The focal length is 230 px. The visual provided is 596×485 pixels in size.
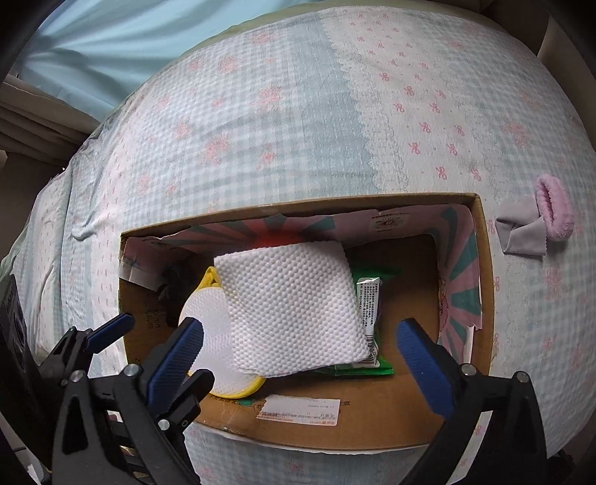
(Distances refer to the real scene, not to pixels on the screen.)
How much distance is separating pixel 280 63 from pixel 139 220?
35.4 centimetres

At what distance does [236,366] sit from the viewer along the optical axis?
172 mm

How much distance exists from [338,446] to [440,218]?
0.178 m

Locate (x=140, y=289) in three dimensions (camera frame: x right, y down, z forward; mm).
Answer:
(-175, 38, 207)

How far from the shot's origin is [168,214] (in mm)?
302

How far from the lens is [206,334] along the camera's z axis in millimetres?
181

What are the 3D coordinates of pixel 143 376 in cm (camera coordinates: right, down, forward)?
(-6.0, 4.6, 6.4)

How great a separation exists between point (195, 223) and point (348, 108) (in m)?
0.224

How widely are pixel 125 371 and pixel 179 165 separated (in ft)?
1.083

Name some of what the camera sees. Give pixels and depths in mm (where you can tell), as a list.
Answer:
- pink scrunchie (555,213)
- green packet (369,369): 178 mm
- open cardboard box (373,422): 132 mm
- light blue curtain (112,41)
- white dimpled cloth (294,306): 165 mm
- grey cloth (522,235)

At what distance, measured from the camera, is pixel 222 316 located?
18.0 centimetres

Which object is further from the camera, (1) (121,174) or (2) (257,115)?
(1) (121,174)

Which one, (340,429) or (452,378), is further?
(340,429)

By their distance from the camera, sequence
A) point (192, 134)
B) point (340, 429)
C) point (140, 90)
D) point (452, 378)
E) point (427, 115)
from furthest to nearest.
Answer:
point (140, 90)
point (192, 134)
point (427, 115)
point (340, 429)
point (452, 378)

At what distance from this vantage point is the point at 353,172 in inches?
9.11

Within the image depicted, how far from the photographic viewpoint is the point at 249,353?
0.170 meters

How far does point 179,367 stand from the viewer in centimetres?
8.3

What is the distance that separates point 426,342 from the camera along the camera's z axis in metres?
0.086
